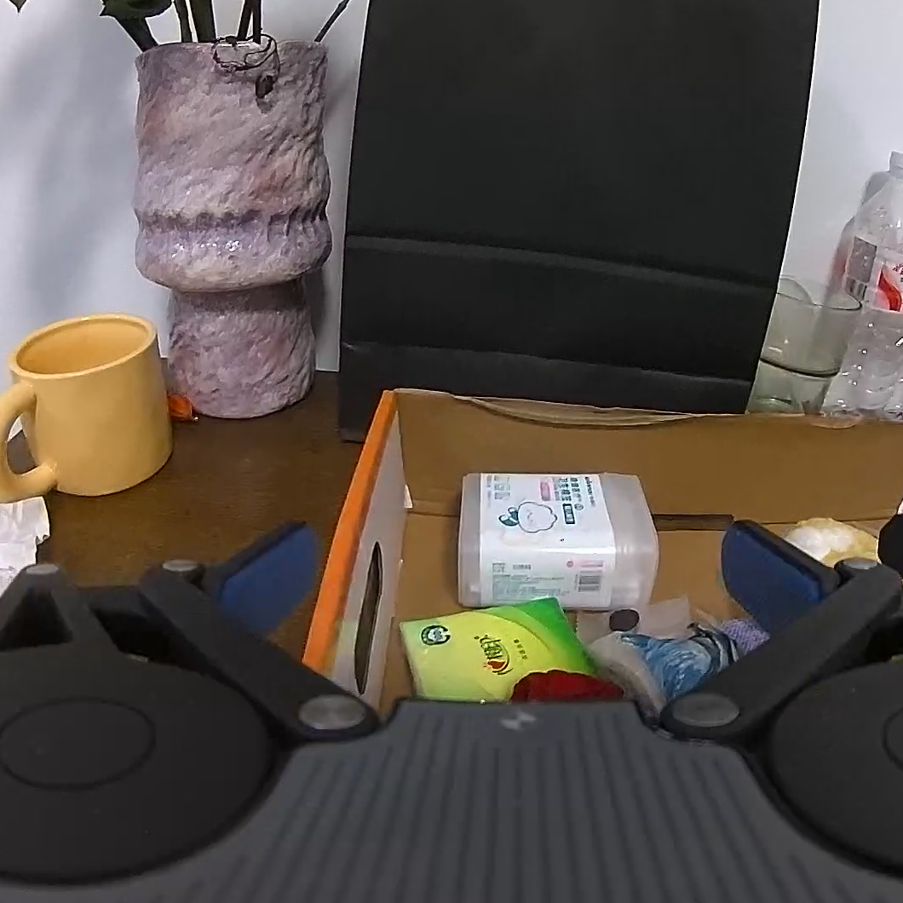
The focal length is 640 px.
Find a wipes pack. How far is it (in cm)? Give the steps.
Location: (555, 537)
Edges: (458, 541), (658, 543)
Apparent size = √((658 - 458)² + (543 - 541)²) = 200 px
Real size ≈ 8.3 cm
Distance from the camera = focal length × real size / apparent size = 640 × 8.3 / 200 = 26.6 cm
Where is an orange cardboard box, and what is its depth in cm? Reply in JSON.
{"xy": [354, 507], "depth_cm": 21.2}
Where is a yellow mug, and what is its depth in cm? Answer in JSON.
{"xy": [87, 403], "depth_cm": 27.7}
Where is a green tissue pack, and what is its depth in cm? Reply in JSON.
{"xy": [488, 645], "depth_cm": 22.3}
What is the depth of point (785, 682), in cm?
6.3
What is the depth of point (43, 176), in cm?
42.3
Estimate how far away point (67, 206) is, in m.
0.43
